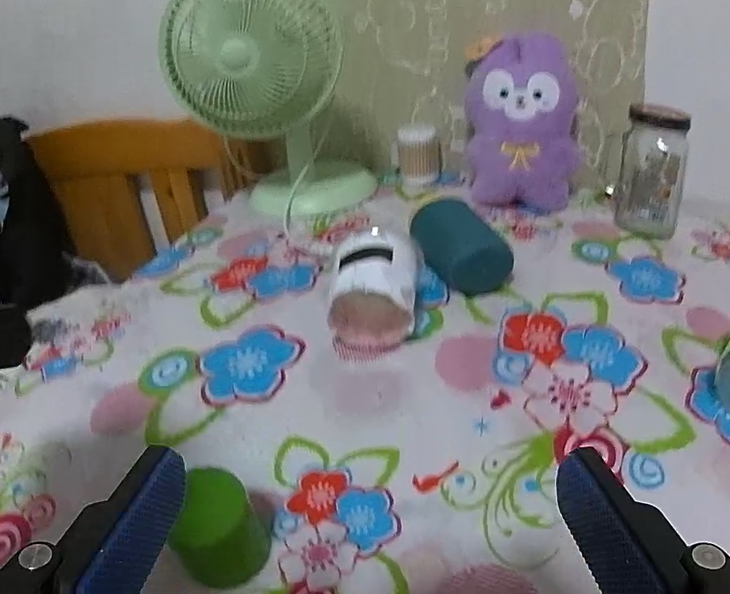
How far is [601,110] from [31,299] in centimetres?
106.7

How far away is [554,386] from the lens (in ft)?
1.06

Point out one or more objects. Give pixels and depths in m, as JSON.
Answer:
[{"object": "cup", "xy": [218, 528], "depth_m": 0.207}]

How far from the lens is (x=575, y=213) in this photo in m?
0.56

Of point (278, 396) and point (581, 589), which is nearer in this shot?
point (581, 589)

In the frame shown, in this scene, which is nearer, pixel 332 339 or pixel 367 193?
pixel 332 339

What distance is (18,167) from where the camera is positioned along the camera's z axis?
2.621ft

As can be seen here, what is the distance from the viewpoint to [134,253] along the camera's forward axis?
962 mm

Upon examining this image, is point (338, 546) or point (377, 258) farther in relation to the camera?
point (377, 258)

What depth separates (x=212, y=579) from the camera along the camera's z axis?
215 mm

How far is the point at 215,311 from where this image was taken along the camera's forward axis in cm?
44.7

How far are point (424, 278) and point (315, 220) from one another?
19.7 centimetres

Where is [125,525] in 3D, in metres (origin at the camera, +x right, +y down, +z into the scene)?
(-0.045, 0.042, 0.078)

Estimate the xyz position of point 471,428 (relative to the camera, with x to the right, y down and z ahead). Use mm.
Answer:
(67, 83, 302)

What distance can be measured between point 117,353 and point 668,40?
72.3 centimetres

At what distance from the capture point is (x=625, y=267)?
44.5 cm

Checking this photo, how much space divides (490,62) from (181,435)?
0.53 meters

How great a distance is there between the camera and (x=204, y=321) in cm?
43.8
